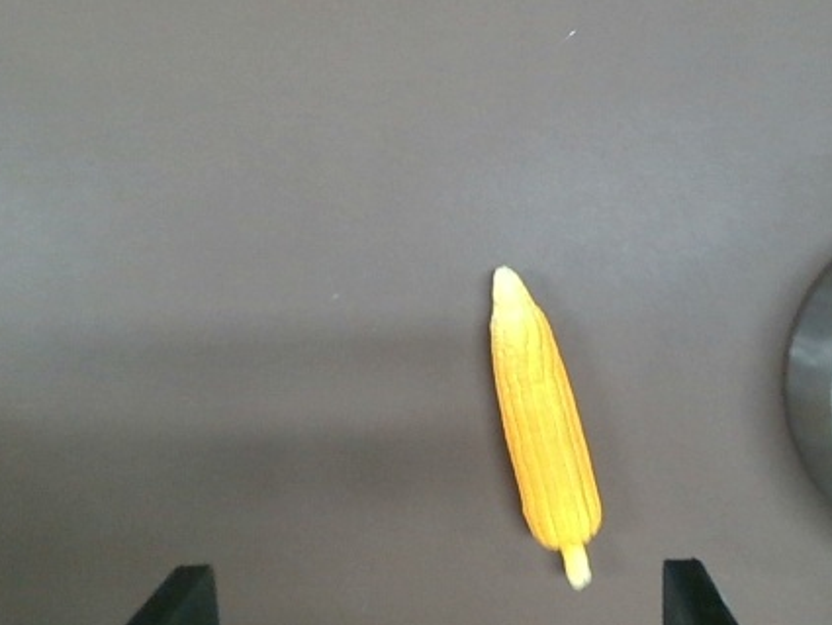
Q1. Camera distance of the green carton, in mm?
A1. not in view

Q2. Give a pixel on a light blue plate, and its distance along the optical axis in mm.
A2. light blue plate not found

